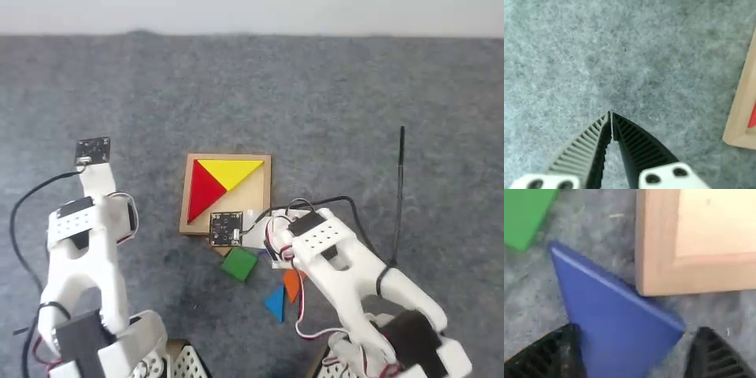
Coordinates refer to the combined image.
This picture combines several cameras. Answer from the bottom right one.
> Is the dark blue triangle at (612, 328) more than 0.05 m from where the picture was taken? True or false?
True
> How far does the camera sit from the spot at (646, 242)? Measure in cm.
11.8 cm
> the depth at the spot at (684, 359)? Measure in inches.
5.9 in
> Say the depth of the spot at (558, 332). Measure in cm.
11.8 cm
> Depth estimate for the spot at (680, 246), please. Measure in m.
0.128 m
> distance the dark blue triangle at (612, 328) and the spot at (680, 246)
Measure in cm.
3.4 cm
